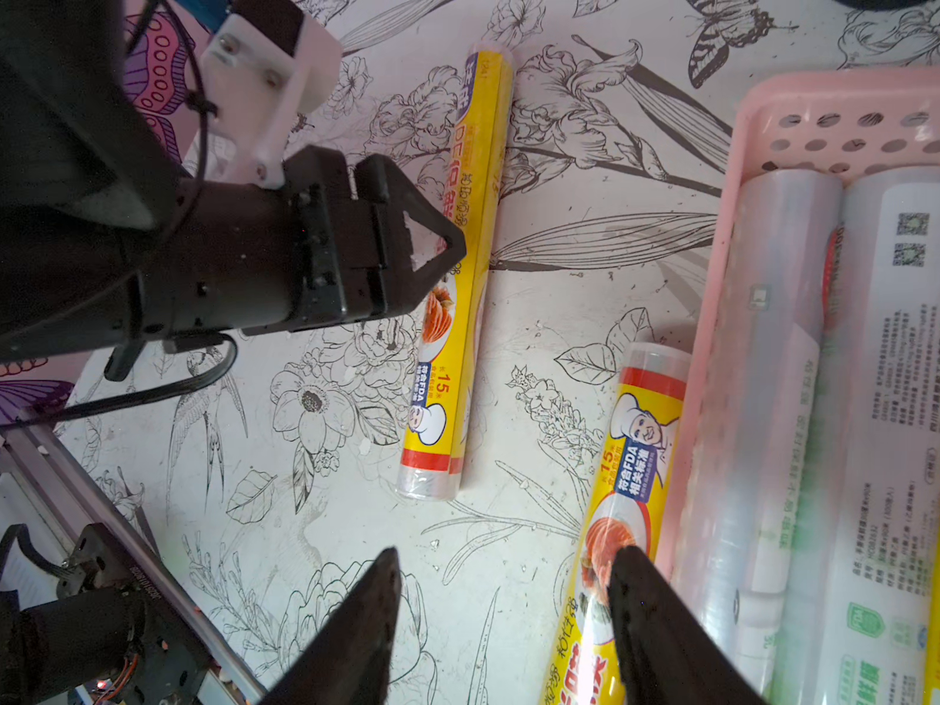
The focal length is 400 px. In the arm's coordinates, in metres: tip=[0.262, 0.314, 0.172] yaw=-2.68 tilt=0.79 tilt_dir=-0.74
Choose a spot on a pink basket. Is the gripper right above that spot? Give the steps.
Pink basket: pixel (748, 121)
Spot straight below the gripper: (591, 510)
Gap right in the picture ~ 0.085 m
Gap up in the picture ~ 0.161 m
Picture right, in the arm's axes = (cos(yaw), sin(yaw)) = (cos(-2.68), sin(-2.68)) = (-0.895, -0.445)
Picture up, in the arm's axes = (-sin(yaw), cos(yaw)) = (0.445, -0.895)
Move = gap right * picture right + gap up * picture up = 0.085 * (-0.895, -0.445) + 0.161 * (0.445, -0.895) = (-0.004, -0.182) m
Target = tip + move = (0.262, 0.314) + (-0.004, -0.182) = (0.258, 0.132) m
Distance to move = sqrt((-0.004)**2 + (-0.182)**2) = 0.182 m
Lined up (within 0.02 m)? 0.182 >= 0.02, so no
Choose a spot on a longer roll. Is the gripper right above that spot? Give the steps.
Longer roll: pixel (631, 463)
Spot straight below the gripper: (591, 510)
Gap right in the picture ~ 0.023 m
Gap up in the picture ~ 0.023 m
Picture right, in the arm's axes = (cos(yaw), sin(yaw)) = (cos(-2.68), sin(-2.68)) = (-0.895, -0.445)
Picture up, in the arm's axes = (-sin(yaw), cos(yaw)) = (0.445, -0.895)
Move = gap right * picture right + gap up * picture up = 0.023 * (-0.895, -0.445) + 0.023 * (0.445, -0.895) = (-0.010, -0.031) m
Target = tip + move = (0.262, 0.314) + (-0.010, -0.031) = (0.252, 0.283) m
Distance to move = sqrt((-0.010)**2 + (-0.031)**2) = 0.033 m
Lined up (within 0.02 m)? 0.033 >= 0.02, so no
